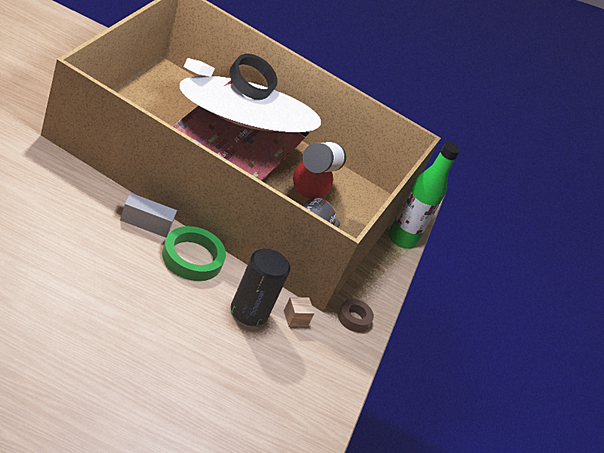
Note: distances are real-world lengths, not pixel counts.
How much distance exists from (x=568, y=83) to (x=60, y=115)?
10.671 feet

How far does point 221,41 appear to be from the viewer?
2095 mm

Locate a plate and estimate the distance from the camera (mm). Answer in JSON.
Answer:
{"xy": [248, 109], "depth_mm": 1936}

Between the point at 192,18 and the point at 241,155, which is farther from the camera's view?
the point at 192,18

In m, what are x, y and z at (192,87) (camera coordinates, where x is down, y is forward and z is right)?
(-0.253, 1.918, -0.201)

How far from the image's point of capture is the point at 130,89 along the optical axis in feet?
6.774

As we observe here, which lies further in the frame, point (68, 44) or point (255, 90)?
point (68, 44)

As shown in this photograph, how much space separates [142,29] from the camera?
2.015m

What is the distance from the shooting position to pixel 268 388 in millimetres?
1636

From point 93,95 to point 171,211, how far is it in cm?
23.6

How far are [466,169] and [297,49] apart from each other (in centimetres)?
82.1

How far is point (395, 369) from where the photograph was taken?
9.933 feet

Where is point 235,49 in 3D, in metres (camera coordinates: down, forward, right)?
(-0.352, 2.090, -0.133)

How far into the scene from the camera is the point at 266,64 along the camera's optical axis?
2022mm

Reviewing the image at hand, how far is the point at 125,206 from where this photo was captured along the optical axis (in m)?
1.774

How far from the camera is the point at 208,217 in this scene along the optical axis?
1805mm

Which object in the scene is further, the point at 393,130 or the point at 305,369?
the point at 393,130

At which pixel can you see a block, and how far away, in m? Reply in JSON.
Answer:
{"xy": [298, 312], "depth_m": 1.728}

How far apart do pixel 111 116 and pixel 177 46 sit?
41.0 centimetres
